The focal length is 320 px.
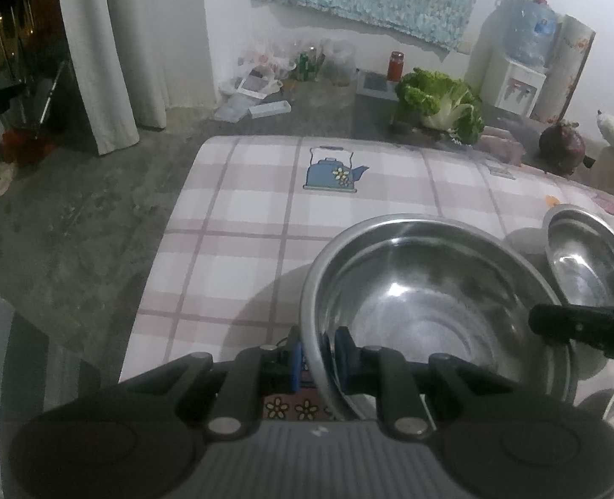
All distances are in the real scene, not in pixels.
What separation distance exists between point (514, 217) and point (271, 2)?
1.822 m

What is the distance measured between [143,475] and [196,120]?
4.885 feet

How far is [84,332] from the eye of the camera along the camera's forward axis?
69.2 centimetres

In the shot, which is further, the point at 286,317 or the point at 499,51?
the point at 499,51

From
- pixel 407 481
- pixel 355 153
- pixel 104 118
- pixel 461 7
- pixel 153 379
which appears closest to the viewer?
pixel 407 481

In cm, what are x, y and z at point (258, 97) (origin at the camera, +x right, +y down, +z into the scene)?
(-24.0, -73.8, 140.4)

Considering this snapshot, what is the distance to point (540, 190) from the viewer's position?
0.326m

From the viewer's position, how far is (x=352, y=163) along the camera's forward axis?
329 mm

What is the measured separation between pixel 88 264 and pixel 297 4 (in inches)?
64.28

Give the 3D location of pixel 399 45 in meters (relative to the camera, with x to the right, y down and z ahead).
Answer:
(0.520, -1.195, 1.506)

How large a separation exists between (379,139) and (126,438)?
0.482 metres

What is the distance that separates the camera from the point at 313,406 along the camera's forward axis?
0.184 meters

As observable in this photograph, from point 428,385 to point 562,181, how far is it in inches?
18.18

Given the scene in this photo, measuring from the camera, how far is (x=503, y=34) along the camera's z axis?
3.952 ft

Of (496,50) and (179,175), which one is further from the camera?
(496,50)

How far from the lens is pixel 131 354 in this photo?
20.3 cm

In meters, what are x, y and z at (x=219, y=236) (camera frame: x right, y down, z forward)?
(-0.076, -0.012, 0.269)

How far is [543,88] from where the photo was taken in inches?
51.15

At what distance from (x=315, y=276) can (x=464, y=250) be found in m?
0.109

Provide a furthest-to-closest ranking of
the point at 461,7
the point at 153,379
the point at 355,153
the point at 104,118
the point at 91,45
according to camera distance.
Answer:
the point at 461,7 → the point at 104,118 → the point at 91,45 → the point at 355,153 → the point at 153,379

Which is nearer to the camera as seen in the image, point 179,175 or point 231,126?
point 179,175

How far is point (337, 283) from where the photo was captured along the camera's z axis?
6.86 inches

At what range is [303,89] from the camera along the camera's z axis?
147.6cm
